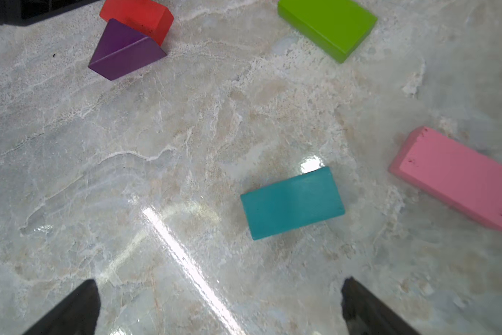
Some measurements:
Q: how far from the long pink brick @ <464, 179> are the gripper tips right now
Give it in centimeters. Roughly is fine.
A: 15
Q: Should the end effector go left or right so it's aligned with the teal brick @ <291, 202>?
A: right
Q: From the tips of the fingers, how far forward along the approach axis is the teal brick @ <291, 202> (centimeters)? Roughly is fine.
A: 7
